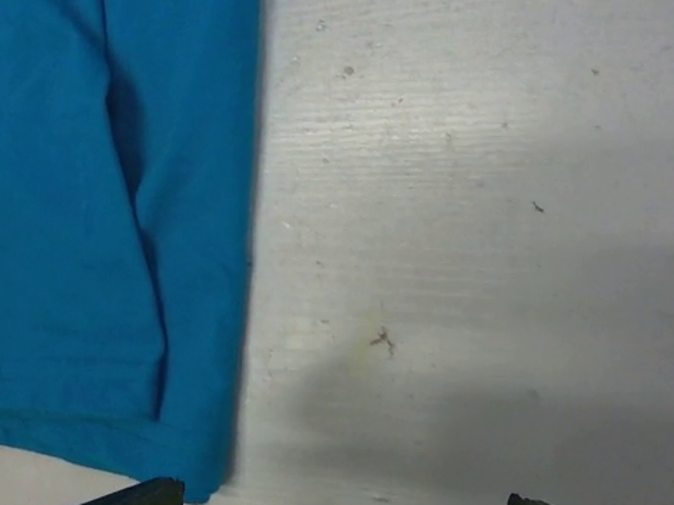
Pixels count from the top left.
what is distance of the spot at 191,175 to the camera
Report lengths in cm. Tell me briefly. About 17.4 cm.
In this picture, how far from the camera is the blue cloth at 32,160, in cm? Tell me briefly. About 19.2 cm from the camera.
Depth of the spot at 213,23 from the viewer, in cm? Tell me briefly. About 16.5 cm.
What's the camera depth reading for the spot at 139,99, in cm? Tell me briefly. That's 17.7 cm.
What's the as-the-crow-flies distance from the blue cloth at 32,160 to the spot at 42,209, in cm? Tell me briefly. Roughly 1.7 cm.
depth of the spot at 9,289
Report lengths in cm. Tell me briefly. 20.3 cm, roughly.
